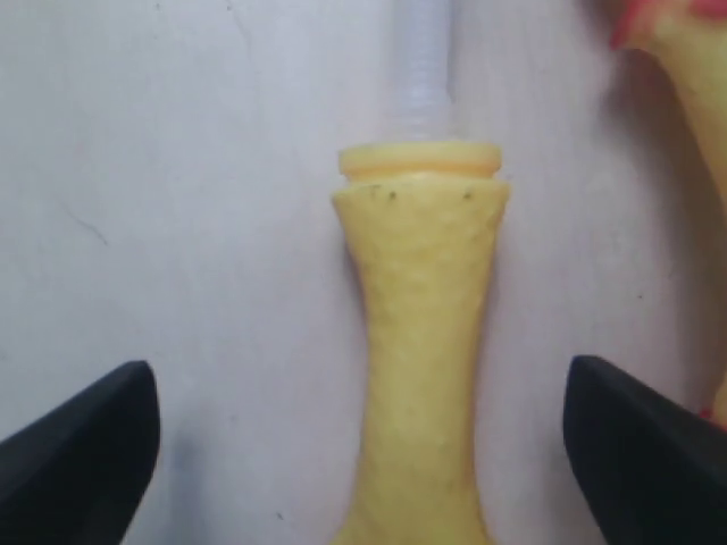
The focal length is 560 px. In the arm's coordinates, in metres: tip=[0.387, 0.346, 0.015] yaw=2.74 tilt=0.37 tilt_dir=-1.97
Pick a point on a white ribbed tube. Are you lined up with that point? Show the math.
White ribbed tube: at (420, 116)
Going straight down, the gripper lands at: (368, 405)
Offset right in the image ≈ 0.013 m
Offset up in the image ≈ 0.070 m
Image right, in the arm's axes = (cos(yaw), sin(yaw)) = (cos(2.74), sin(2.74)) = (-0.920, 0.391)
Image up, in the arm's axes = (-sin(yaw), cos(yaw)) = (-0.391, -0.920)
Move = offset right * image right + offset up * image up = 0.013 * (-0.920, 0.391) + 0.070 * (-0.391, -0.920) = (-0.039, -0.059) m
New position = tip + move = (0.387, 0.346) + (-0.039, -0.059) = (0.348, 0.287) m
Length of the move = sqrt((-0.039)^2 + (-0.059)^2) = 0.071 m
Lined up (within 0.02 m)? 0.071 >= 0.02, so no
